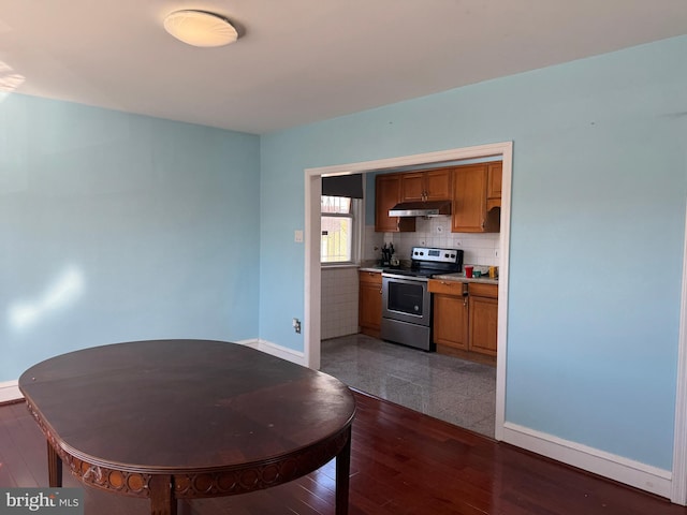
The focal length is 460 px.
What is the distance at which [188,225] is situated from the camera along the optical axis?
4.30 m

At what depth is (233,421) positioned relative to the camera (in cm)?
151

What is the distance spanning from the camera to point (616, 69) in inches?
95.4

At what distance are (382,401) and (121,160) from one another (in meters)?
2.93

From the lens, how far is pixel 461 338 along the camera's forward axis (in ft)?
15.9

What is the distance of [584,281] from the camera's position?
257 cm

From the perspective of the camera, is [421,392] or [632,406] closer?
[632,406]

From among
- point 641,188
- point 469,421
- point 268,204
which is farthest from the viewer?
point 268,204

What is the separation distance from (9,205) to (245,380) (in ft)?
8.69

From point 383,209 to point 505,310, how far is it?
3.25 meters

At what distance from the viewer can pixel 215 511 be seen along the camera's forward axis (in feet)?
7.14

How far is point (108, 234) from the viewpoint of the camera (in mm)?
3828

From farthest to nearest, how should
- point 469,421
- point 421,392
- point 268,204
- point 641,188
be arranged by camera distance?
point 268,204 > point 421,392 > point 469,421 > point 641,188

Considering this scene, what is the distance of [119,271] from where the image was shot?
3.89 meters

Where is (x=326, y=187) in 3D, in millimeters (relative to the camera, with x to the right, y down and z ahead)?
(-196, -828, 5414)

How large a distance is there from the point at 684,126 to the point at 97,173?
396cm

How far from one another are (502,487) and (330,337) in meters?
3.39

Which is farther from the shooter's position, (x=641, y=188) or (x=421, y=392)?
(x=421, y=392)

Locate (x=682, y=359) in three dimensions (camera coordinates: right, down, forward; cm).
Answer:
(165, 50, 224)

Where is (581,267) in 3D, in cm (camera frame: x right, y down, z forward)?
(133, 6, 258)

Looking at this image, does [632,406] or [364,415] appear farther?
[364,415]

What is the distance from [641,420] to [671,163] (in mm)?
1315

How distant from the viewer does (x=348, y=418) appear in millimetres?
1555
